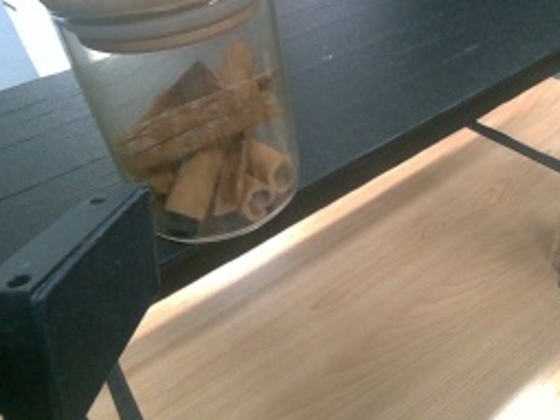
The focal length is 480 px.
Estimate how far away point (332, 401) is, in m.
0.334
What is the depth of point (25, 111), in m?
0.257
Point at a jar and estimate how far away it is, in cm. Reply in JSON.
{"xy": [159, 1], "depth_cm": 11.2}
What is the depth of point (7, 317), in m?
0.060
